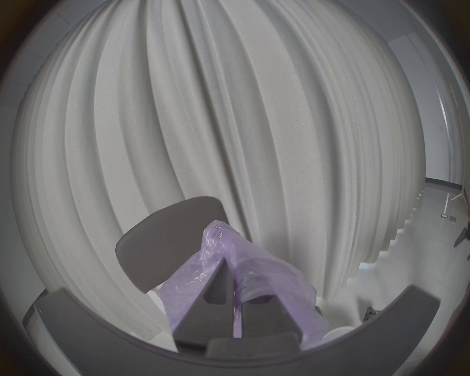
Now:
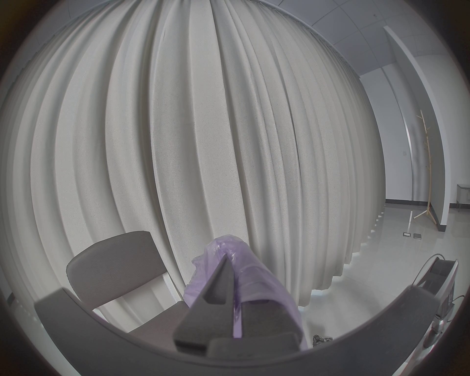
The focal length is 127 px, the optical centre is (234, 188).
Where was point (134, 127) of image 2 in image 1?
[194, 85]
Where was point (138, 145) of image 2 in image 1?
[201, 102]
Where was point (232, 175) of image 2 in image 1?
[308, 127]
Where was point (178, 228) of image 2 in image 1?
[256, 184]
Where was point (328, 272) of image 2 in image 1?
[376, 246]
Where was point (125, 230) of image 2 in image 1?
[185, 197]
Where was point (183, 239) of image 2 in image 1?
[260, 197]
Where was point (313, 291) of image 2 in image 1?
[360, 265]
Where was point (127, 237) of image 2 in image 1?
[188, 204]
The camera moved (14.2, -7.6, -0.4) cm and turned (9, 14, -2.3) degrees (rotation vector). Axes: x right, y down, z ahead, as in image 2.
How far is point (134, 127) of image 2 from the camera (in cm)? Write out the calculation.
Same point in image 1: (194, 85)
Lens distortion: too large to triangulate
Depth ≈ 33.3 cm
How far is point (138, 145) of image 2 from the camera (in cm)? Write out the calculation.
Same point in image 1: (201, 102)
Lens distortion: too large to triangulate
Depth ≈ 34.7 cm
